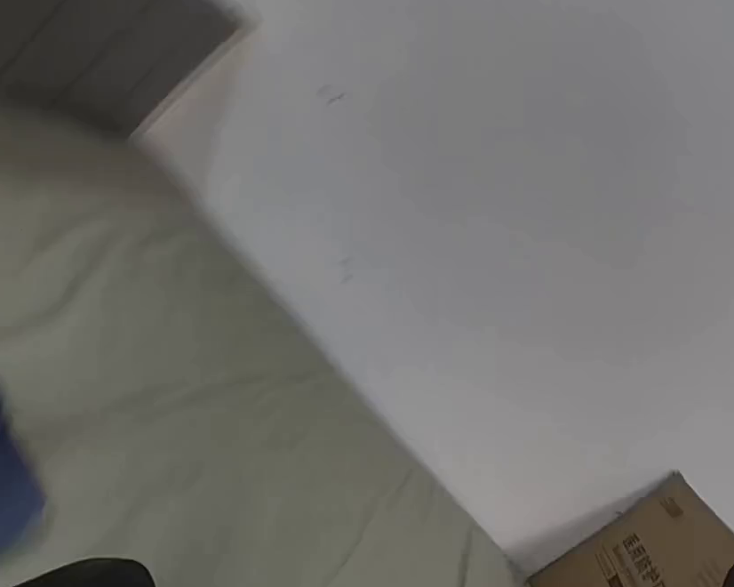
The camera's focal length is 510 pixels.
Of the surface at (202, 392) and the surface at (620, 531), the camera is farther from the surface at (620, 531).
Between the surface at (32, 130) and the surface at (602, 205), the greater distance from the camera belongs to the surface at (602, 205).
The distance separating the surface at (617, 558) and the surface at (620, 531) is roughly 9.3 cm.
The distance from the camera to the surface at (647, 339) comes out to 105.1 cm.
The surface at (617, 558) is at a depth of 99.4 cm.
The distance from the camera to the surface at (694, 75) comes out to 96.1 cm.
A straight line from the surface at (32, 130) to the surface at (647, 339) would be 126.3 cm long.
